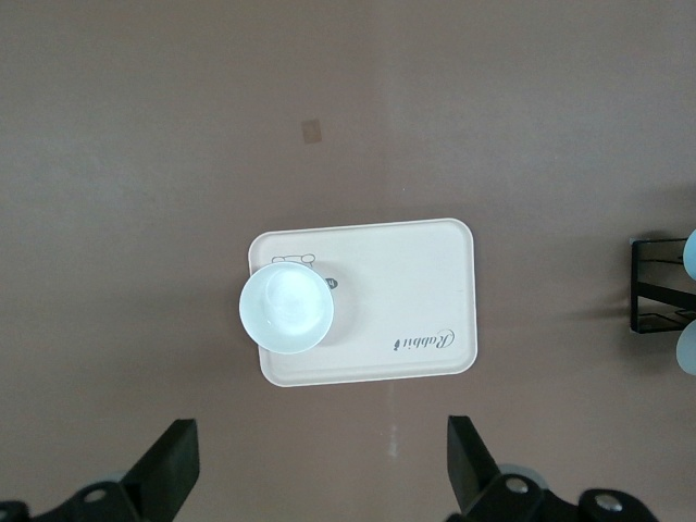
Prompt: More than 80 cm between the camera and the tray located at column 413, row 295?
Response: nope

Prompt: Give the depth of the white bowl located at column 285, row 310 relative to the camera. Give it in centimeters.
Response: around 57.4 cm

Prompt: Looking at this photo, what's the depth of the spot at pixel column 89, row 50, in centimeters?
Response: around 54.4 cm

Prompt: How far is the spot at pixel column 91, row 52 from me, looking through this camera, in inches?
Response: around 21.4 in

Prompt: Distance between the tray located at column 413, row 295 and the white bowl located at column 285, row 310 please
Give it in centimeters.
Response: around 17.8 cm

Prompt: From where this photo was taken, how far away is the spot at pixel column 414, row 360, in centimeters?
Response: around 59.8 cm

